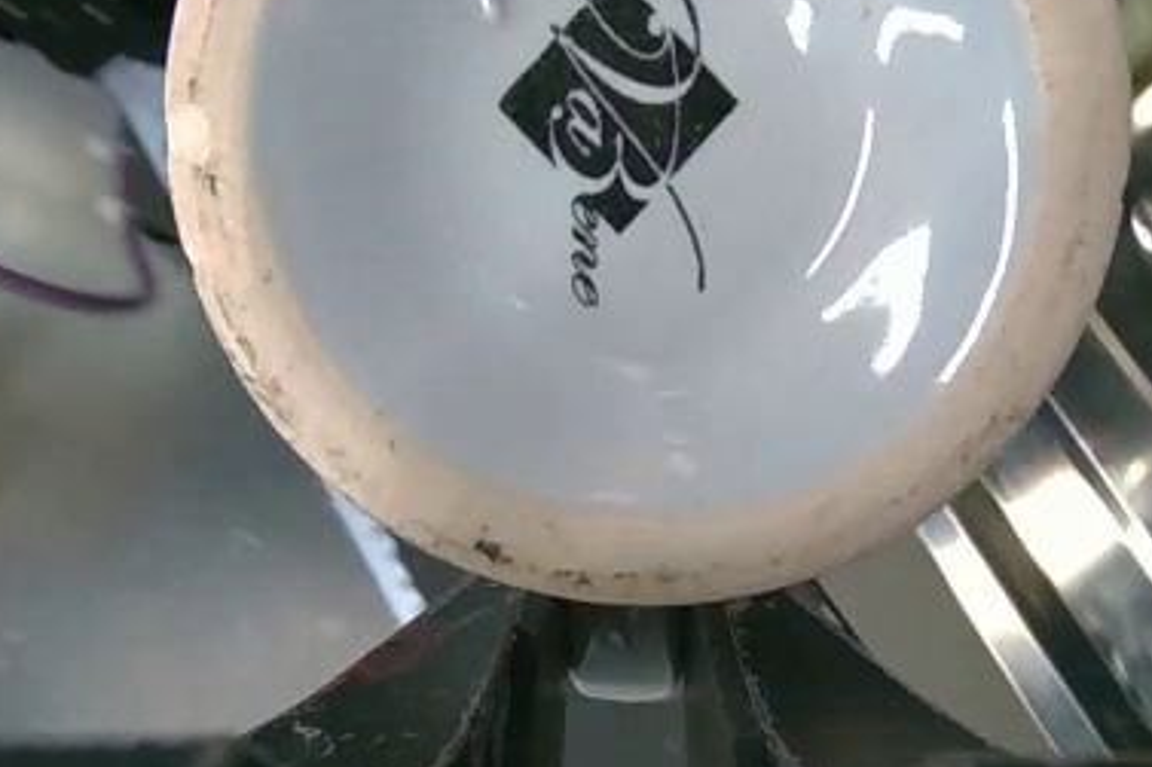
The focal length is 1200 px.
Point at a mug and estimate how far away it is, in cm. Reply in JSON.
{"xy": [646, 59], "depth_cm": 8.2}
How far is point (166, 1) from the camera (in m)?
0.374
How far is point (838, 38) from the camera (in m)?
0.081
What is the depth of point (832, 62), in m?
0.081
